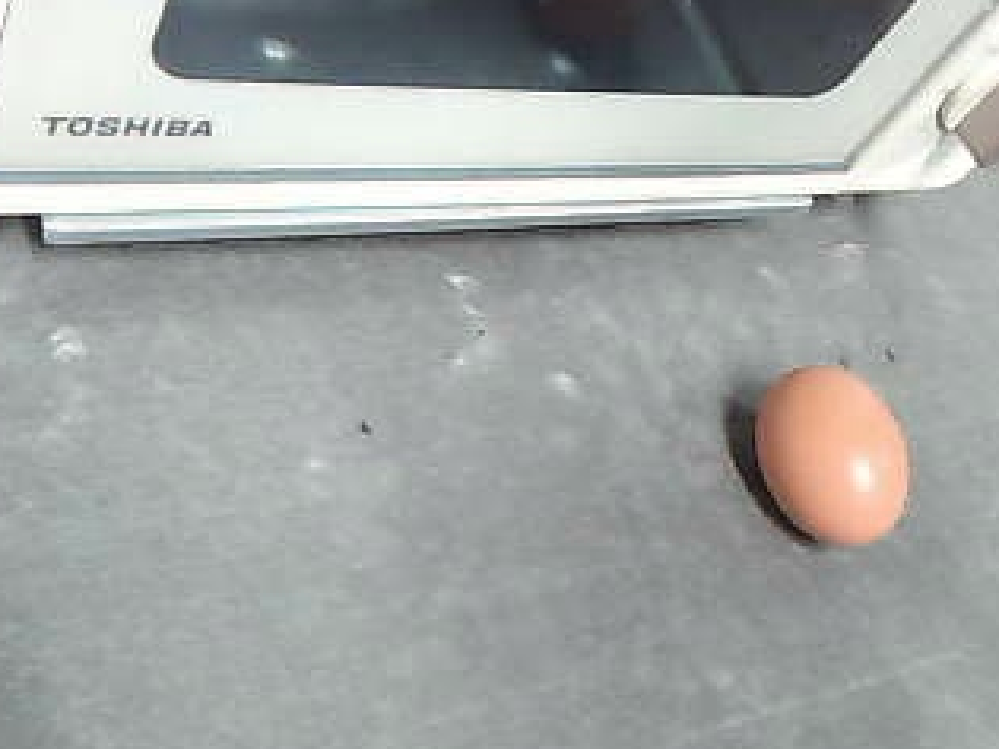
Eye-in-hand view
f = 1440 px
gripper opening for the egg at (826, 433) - 0.047 m
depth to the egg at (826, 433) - 0.439 m
